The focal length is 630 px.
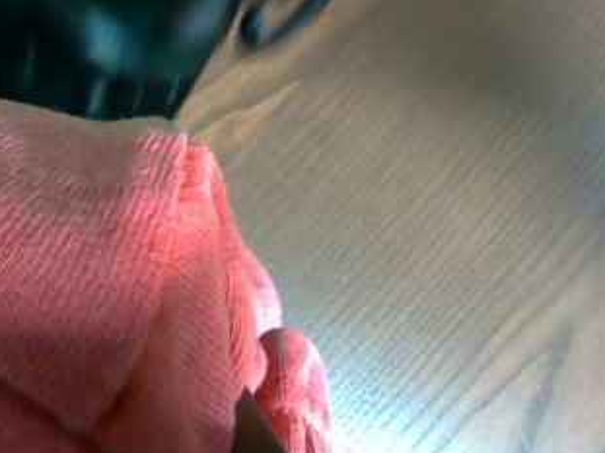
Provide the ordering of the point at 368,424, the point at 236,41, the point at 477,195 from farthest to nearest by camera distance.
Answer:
1. the point at 477,195
2. the point at 368,424
3. the point at 236,41

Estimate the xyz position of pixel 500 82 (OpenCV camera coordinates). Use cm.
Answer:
(9.7, -7.2, 33.4)

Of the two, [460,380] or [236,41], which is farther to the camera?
[460,380]

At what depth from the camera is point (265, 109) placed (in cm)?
28.1

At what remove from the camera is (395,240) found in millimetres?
307

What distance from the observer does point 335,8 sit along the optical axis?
297 millimetres

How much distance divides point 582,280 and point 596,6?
5.72 inches

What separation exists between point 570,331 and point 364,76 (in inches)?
6.50

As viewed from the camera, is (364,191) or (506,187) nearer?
(364,191)

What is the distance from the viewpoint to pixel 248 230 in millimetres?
276

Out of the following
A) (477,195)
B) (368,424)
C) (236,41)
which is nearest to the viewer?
(236,41)

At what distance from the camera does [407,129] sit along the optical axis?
1.020ft

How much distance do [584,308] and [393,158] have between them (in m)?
0.129

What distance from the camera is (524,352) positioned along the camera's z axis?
1.096 feet

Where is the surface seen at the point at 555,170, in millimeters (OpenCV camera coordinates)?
(125, -29, 346)

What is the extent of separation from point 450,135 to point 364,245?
0.071m

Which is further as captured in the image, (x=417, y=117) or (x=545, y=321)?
(x=545, y=321)

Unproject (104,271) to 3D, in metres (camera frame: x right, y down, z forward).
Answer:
(-0.028, 0.006, 0.086)

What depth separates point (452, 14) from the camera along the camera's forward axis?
0.324 meters

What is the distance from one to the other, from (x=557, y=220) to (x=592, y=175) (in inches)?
1.30

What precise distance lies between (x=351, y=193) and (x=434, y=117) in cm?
5.9

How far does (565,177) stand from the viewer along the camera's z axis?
1.142ft

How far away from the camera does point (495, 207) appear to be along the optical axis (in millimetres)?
330
